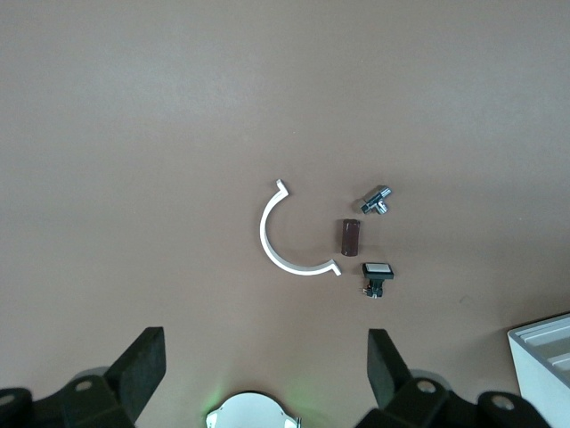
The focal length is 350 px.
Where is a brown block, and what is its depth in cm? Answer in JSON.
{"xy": [349, 235], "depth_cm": 59.6}
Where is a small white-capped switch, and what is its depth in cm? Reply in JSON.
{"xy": [376, 275], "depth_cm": 60.3}
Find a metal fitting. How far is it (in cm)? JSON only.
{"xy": [376, 201], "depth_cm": 58.5}
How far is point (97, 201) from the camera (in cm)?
61.2
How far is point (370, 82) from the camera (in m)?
0.555
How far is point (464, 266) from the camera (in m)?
0.631
